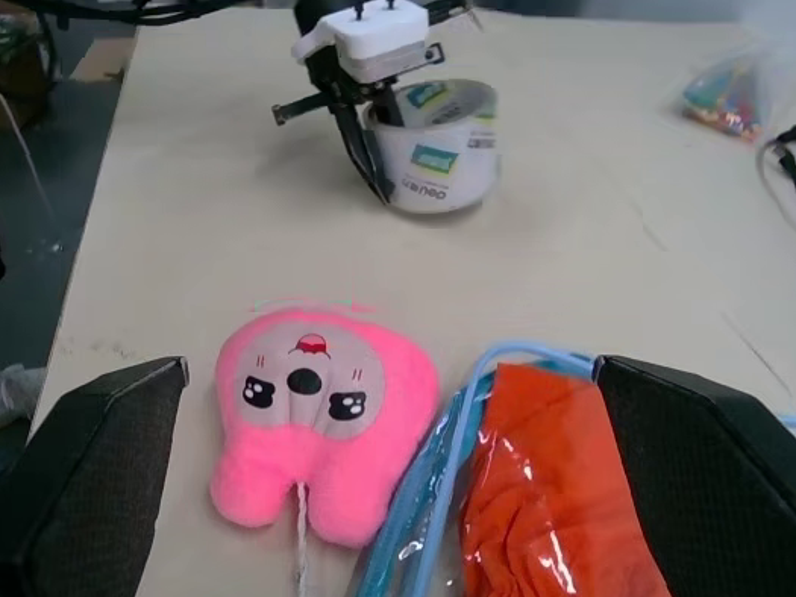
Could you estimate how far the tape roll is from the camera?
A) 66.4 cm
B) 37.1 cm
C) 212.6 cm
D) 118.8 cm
B)
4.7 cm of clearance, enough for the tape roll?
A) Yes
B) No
B)
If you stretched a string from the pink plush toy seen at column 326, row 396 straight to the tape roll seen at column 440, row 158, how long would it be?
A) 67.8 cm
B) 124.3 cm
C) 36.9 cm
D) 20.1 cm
D)
